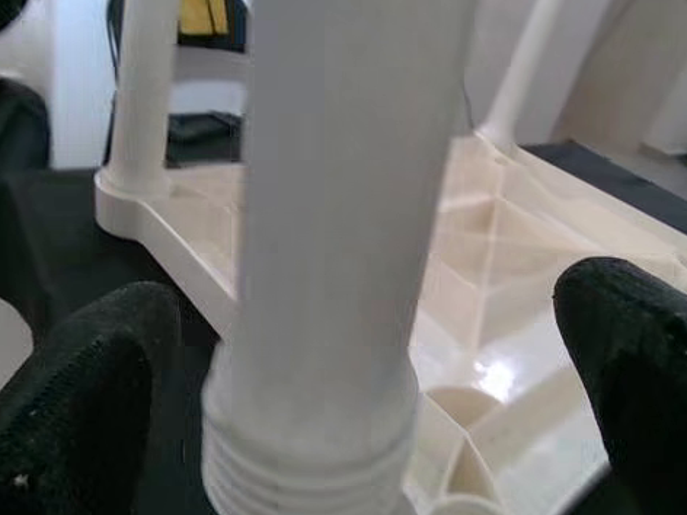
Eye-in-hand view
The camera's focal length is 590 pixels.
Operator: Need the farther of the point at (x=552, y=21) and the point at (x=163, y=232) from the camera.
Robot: the point at (x=552, y=21)
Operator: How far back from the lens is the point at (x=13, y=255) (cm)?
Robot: ~44.9 centimetres
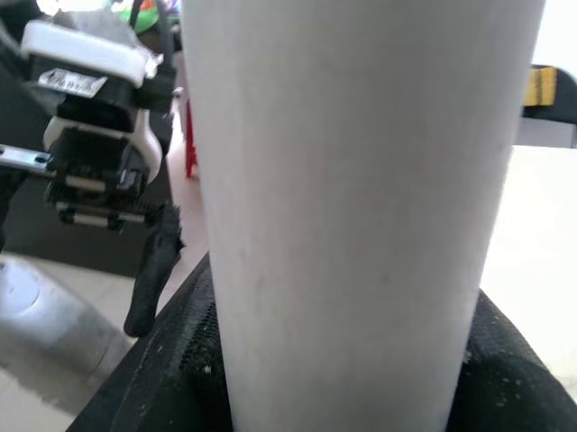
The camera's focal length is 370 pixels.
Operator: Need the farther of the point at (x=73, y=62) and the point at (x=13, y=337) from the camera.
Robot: the point at (x=13, y=337)
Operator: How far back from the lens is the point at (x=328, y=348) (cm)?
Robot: ~5.3 centimetres
